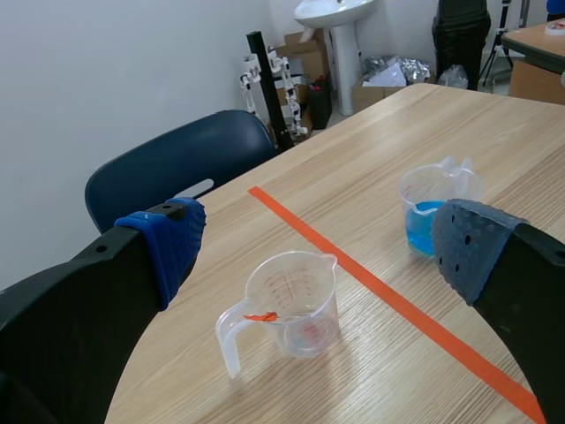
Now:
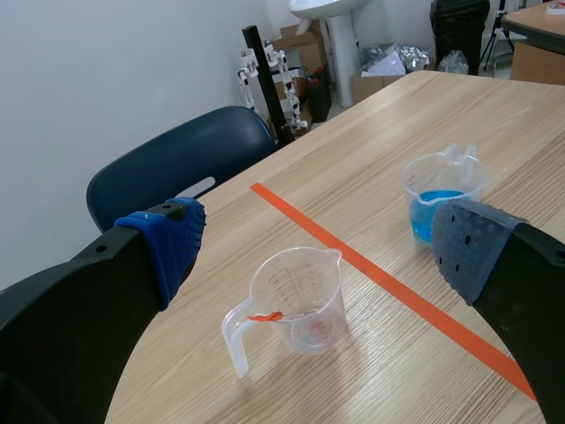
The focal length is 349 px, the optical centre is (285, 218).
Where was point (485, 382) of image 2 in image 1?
[473, 390]
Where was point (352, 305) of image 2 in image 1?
[345, 310]
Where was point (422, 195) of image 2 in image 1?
[418, 205]
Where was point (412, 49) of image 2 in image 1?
[414, 61]
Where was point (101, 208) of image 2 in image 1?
[99, 205]
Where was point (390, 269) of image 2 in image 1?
[384, 277]
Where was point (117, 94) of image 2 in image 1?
[120, 93]
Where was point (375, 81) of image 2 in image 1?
[376, 92]
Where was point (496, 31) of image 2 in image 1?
[496, 48]
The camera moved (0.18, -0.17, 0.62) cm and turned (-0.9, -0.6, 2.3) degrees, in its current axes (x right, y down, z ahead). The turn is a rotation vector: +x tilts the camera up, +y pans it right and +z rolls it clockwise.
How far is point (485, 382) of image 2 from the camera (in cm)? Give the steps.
Match in image 1: (473, 390)
Lens distortion: small
Without the rotation = (473, 390) rotated by (0.9, 0.6, -2.3) degrees = (483, 376)
Shift in y = 376 - 382 = -6 px, too small to triangulate
Estimated depth ≈ 30.6 cm
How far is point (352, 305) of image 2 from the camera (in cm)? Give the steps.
Match in image 1: (345, 310)
Lens distortion: small
Without the rotation = (345, 310) rotated by (0.9, 0.6, -2.3) degrees = (352, 302)
Shift in y = 302 - 305 = -3 px, too small to triangulate
Estimated depth ≈ 40.3 cm
